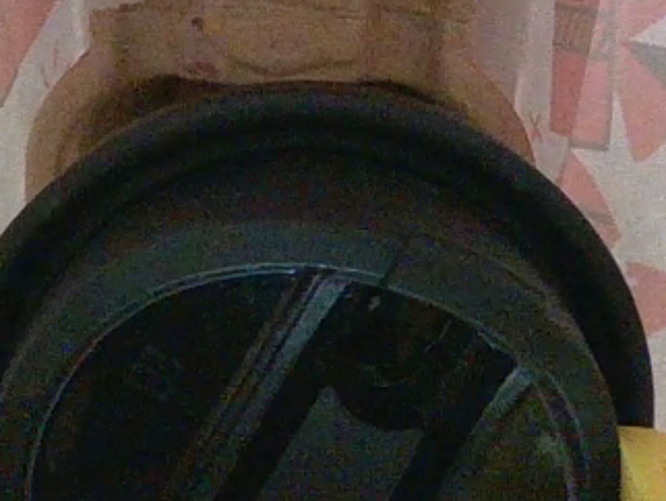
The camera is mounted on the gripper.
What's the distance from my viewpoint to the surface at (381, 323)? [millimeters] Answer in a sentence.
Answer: That's 80mm.
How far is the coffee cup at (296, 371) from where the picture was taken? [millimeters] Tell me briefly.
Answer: Depth: 81mm.
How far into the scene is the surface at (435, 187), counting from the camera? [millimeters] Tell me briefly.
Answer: Depth: 89mm.
